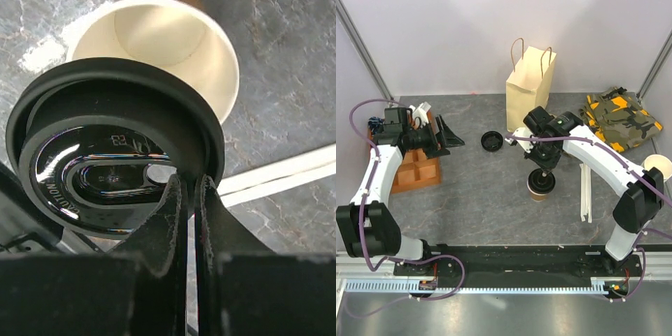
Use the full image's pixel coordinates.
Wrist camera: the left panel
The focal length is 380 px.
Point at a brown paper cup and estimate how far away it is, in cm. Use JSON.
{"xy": [165, 55], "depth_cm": 28.4}
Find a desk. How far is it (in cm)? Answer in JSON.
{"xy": [325, 12], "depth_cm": 27.1}
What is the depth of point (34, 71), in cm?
28.6
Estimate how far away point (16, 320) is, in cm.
3.1
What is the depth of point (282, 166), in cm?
34.9
